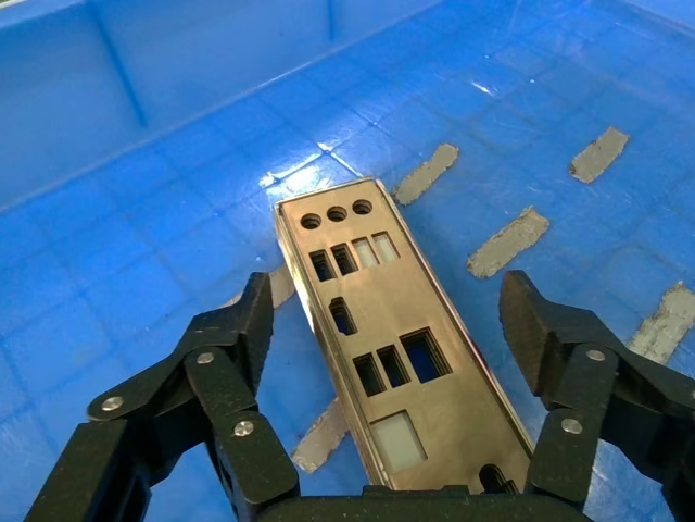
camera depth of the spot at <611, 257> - 182 mm
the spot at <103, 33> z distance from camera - 185 mm
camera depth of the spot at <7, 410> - 151 mm
